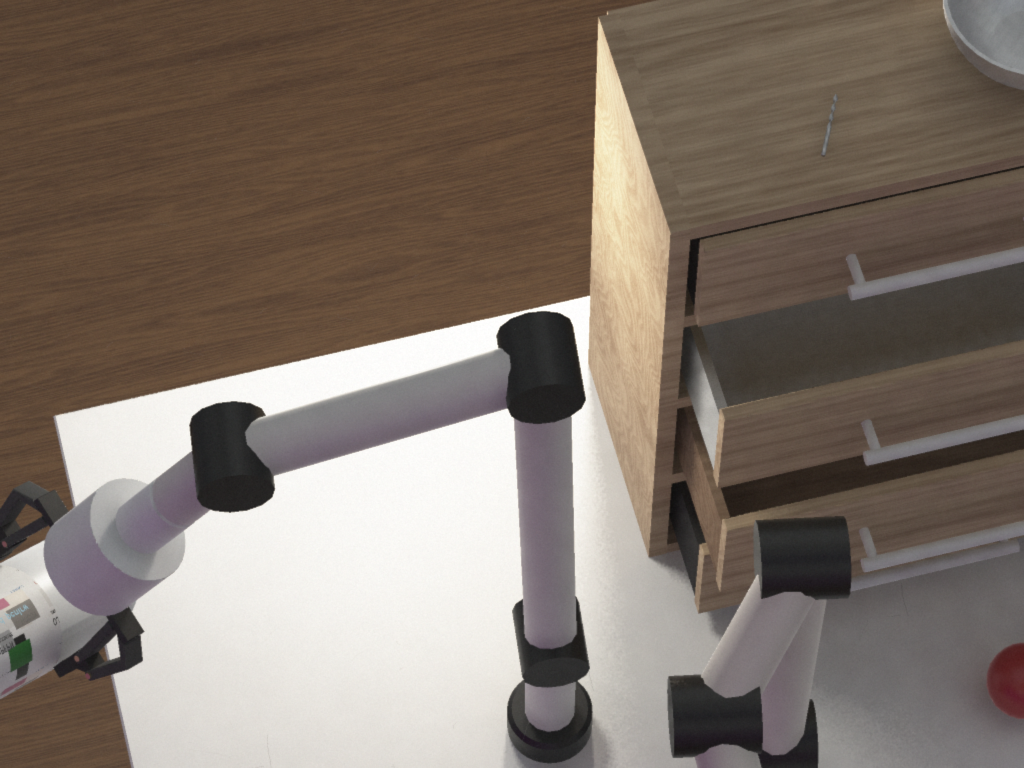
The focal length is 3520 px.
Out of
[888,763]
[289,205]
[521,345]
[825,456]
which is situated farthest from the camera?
[289,205]

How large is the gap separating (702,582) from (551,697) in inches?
6.74

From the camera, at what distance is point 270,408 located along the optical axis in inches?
120.38

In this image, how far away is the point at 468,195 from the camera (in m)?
4.25

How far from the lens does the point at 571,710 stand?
9.371 feet

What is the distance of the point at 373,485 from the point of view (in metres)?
3.02

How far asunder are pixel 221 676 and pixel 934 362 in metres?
0.68

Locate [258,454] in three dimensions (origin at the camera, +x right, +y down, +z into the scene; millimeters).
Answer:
(-172, 48, 2396)

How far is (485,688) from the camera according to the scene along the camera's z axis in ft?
9.60

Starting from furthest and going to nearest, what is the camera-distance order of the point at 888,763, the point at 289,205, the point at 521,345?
the point at 289,205
the point at 888,763
the point at 521,345

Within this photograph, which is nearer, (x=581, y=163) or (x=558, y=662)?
(x=558, y=662)

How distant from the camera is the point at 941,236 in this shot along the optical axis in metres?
2.62

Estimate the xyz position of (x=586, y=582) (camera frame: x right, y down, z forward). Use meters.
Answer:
(0.063, 0.168, 2.973)

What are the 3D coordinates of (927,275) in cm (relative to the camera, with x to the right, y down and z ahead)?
(30.6, -8.0, 259.5)

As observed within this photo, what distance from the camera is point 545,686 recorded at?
9.086ft

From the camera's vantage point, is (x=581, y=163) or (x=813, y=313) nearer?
(x=813, y=313)

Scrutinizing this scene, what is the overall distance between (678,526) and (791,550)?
18.20 inches

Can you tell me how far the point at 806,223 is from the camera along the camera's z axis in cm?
256.2

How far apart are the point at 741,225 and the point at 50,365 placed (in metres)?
1.73

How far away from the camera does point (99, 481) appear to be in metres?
3.02

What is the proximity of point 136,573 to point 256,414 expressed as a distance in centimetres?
15.7

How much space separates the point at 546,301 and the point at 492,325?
1079 mm
